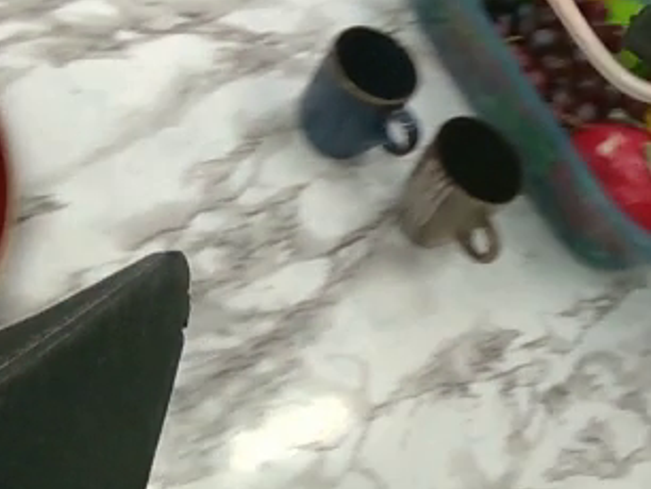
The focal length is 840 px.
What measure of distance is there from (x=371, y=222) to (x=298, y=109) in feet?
0.308

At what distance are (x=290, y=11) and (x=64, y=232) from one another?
0.825 ft

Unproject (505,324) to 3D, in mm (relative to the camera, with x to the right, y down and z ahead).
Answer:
(126, 56, 581)

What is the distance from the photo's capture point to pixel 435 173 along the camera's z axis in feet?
1.686

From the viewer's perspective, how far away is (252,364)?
505 millimetres

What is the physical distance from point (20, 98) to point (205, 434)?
0.757 feet

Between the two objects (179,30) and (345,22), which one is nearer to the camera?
(179,30)

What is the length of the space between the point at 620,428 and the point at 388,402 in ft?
0.589

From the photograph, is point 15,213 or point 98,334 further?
point 15,213

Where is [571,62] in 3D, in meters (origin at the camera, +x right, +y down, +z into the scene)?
(0.183, -0.135, 0.596)

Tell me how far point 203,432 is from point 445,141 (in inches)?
9.13

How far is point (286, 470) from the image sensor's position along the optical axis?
48.3 cm

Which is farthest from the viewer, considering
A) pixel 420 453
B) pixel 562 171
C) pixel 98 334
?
pixel 562 171

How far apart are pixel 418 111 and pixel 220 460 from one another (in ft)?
0.999

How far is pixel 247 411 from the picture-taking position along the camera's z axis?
49.2 centimetres

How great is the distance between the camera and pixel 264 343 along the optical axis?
1.683 ft

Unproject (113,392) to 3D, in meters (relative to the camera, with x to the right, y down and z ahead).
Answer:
(-0.030, 0.021, 0.127)

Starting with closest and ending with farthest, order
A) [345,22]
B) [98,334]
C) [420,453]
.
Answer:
[98,334]
[420,453]
[345,22]

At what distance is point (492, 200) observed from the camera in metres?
0.534

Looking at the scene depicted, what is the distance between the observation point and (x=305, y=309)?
0.532 metres

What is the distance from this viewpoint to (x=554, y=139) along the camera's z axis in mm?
562

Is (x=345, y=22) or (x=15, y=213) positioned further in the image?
(x=345, y=22)

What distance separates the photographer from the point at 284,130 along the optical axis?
58.8 centimetres
